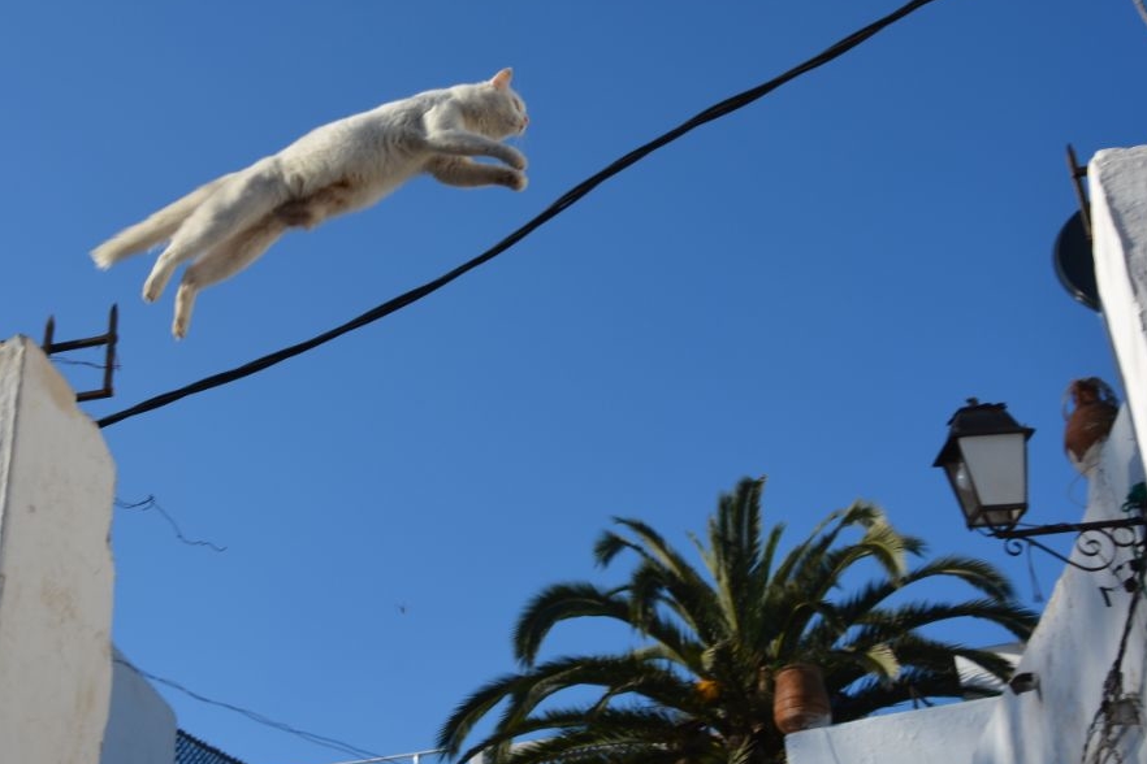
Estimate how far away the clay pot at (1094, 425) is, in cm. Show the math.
Edge pixels: (1087, 376), (1085, 473)
Actual size ≈ 37.5 cm
Size in the image = √((1087 - 1085)² + (473 - 376)²) = 97 px
Focal length ≈ 1660 px
Depth = focal length · actual size / size in the image = 1660 · 37.5 / 97 = 641.8 cm
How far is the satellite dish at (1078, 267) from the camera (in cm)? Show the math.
Edge pixels: (1077, 210), (1092, 311)
Actual size ≈ 38.3 cm
Size in the image = √((1092 - 1077)² + (311 - 210)²) = 102 px
Depth = focal length · actual size / size in the image = 1660 · 38.3 / 102 = 623.3 cm
